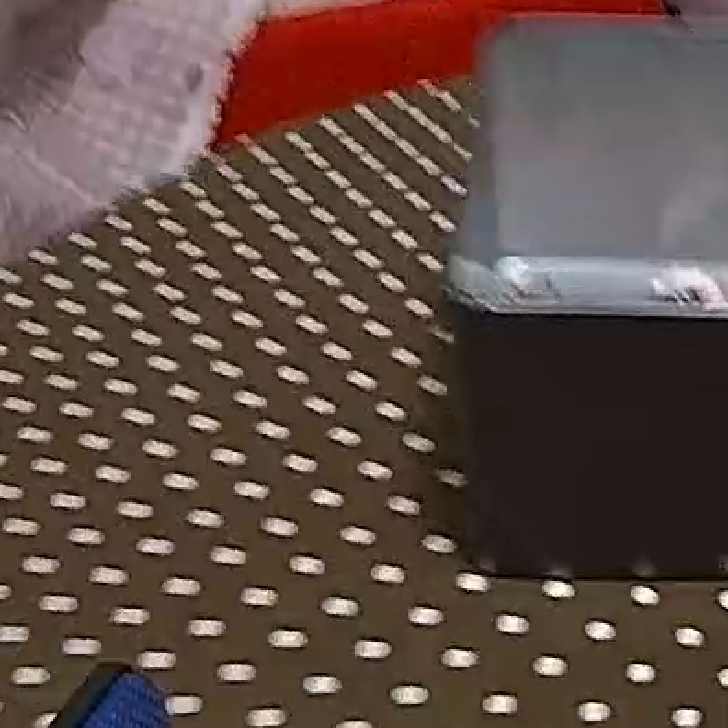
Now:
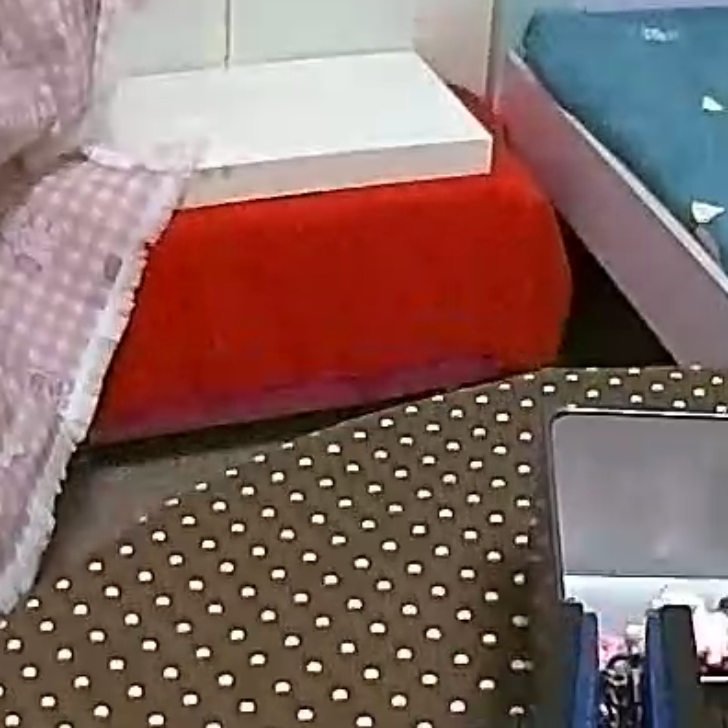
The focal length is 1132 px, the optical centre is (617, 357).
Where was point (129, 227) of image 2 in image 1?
[210, 36]
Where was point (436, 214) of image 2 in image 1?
[536, 9]
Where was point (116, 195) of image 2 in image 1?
[194, 6]
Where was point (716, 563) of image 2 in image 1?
out of view
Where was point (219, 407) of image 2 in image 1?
hidden
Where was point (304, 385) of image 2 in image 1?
hidden
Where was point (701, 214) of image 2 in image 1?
out of view
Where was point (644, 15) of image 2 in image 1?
out of view
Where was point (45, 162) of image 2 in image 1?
out of view
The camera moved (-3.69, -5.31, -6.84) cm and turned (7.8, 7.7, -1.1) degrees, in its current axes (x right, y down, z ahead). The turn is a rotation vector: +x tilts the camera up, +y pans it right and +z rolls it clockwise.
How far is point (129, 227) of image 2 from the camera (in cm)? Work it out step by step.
Match in image 1: (210, 36)
Lens distortion: too large to triangulate
Depth: about 112.2 cm
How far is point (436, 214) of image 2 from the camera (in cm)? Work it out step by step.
Match in image 1: (536, 9)
Lens distortion: too large to triangulate
Depth: about 128.2 cm
